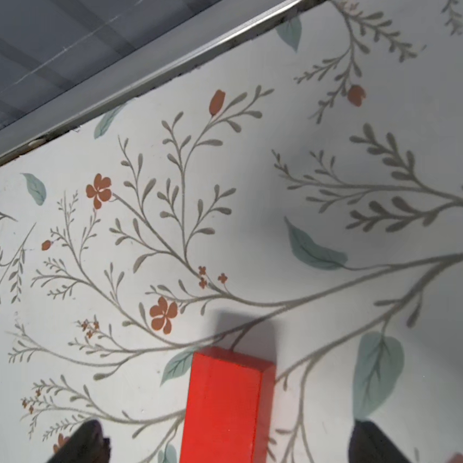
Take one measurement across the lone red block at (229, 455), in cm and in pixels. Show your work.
Real size ~ 3.2 cm
Edges: (180, 450), (265, 459)
Apparent size = sqrt((265 - 180)**2 + (459 - 450)**2) = 85 px
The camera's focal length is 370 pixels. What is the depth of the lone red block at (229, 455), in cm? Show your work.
Depth = focal length * real size / apparent size = 370 * 3.2 / 85 = 13.9 cm
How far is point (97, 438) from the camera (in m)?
0.088
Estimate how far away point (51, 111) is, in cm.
26.2
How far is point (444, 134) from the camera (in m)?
0.120
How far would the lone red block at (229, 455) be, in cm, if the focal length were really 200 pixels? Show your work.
Depth = focal length * real size / apparent size = 200 * 3.2 / 85 = 7.5 cm
